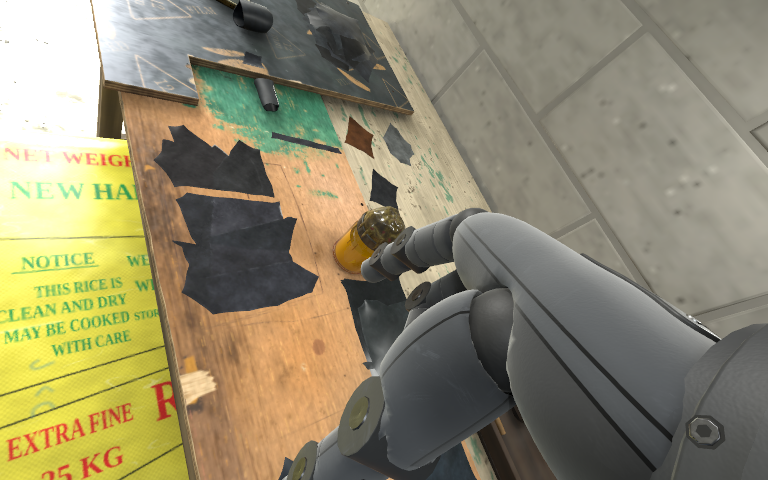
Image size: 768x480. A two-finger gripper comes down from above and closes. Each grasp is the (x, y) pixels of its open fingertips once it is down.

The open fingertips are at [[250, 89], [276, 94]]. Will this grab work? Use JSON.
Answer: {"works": true}

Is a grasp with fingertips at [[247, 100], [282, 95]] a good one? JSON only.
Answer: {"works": true}

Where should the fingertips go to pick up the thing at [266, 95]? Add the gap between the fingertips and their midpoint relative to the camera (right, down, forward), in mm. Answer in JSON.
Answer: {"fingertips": [[250, 94], [279, 99]], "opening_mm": 46, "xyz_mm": [-178, -214, 544]}

